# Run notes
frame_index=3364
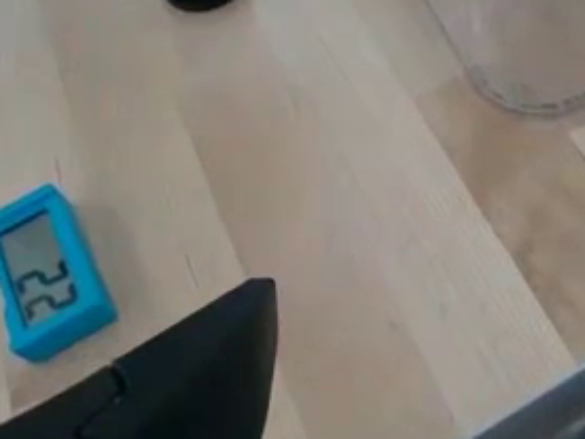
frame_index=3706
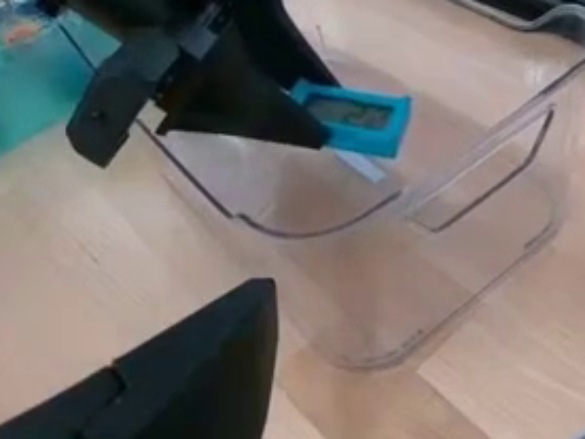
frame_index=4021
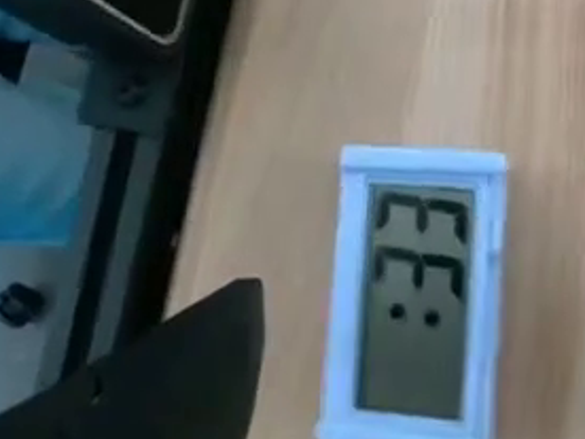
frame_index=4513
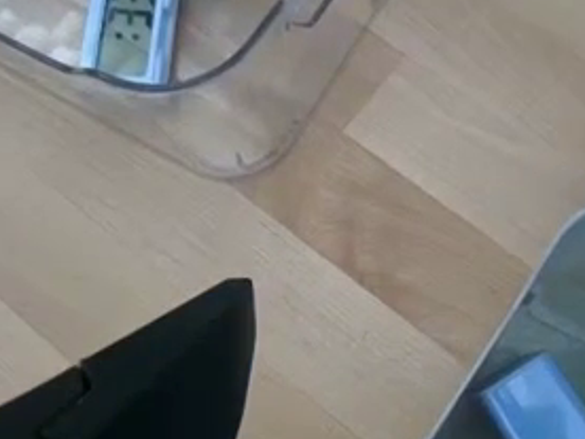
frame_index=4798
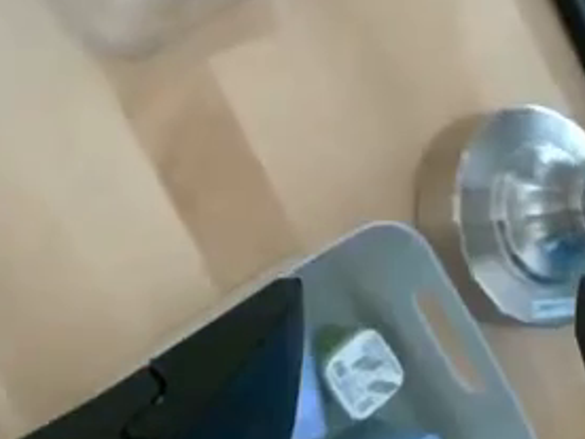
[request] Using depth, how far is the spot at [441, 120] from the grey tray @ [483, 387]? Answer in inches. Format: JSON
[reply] {"value_in": 6.4}
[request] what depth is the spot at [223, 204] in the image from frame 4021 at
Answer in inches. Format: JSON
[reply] {"value_in": 6.8}
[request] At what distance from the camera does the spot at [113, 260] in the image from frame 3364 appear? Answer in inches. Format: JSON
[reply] {"value_in": 11.3}
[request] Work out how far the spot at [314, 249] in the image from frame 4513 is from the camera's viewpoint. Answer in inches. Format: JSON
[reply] {"value_in": 11.2}
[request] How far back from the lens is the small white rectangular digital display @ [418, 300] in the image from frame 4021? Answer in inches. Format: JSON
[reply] {"value_in": 5.6}
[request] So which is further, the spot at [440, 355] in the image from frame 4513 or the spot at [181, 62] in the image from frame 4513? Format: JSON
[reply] {"value": "spot at [181, 62] in the image from frame 4513"}
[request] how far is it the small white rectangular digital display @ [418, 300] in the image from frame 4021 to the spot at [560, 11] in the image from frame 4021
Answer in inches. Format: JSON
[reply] {"value_in": 2.9}
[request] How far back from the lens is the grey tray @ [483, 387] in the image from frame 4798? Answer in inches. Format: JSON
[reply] {"value_in": 11.7}
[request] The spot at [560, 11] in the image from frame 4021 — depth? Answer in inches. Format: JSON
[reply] {"value_in": 5.9}
